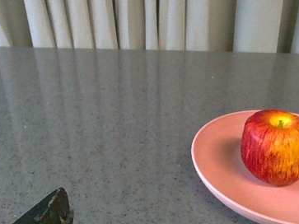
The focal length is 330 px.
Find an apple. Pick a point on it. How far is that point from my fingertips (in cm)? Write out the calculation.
Where the fingertips would meet: at (200, 192), depth ≈ 10.2 cm
Apple: at (277, 147), depth ≈ 29.5 cm
Ahead = object depth − fingertip depth = 29.5 − 10.2 = 19.3 cm
Right of the fingertips ≈ 8.6 cm
Down from the fingertips ≈ 0.1 cm
Distance = √(ahead² + right² + down²) = √(19.3² + 8.6² + 0.1²) = 21.1 cm
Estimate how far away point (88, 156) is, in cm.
37.8
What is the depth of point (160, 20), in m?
0.702
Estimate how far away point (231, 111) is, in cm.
48.3
